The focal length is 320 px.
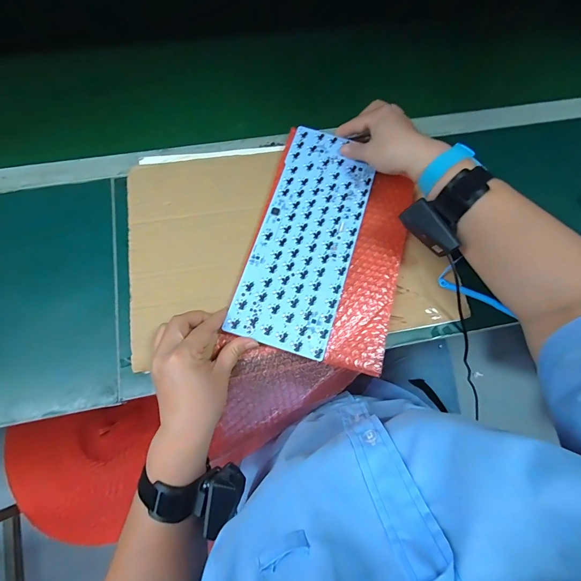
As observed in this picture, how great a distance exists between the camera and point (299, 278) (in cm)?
39.1

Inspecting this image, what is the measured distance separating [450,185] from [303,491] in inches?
12.72

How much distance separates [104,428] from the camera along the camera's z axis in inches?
32.20

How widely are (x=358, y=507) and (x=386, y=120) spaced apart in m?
0.392

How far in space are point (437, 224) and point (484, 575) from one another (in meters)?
0.298

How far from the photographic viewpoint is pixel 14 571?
0.821 m

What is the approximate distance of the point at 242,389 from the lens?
0.374 metres

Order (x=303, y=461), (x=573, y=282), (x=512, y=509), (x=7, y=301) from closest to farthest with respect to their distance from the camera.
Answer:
(x=512, y=509) < (x=303, y=461) < (x=573, y=282) < (x=7, y=301)

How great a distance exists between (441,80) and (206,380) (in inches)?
45.12

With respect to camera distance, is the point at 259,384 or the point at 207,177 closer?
the point at 259,384

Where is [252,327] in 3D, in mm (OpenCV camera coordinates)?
(-43, 42, 370)

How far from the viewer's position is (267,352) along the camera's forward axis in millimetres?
377

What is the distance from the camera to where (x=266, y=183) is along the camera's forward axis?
0.458 meters

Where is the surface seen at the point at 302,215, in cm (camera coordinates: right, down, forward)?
(1.6, -9.7, 41.9)

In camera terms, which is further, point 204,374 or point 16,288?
point 16,288

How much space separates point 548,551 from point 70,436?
0.962 meters

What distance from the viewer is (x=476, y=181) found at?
343 mm

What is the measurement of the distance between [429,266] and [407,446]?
252 mm

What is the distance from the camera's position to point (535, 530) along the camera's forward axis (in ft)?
0.601

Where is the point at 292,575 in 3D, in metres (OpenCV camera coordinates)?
(0.001, 0.169, 0.191)

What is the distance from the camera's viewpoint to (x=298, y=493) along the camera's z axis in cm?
23.5

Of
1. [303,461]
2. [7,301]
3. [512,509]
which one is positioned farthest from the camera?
[7,301]

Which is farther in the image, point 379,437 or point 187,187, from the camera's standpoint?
point 187,187
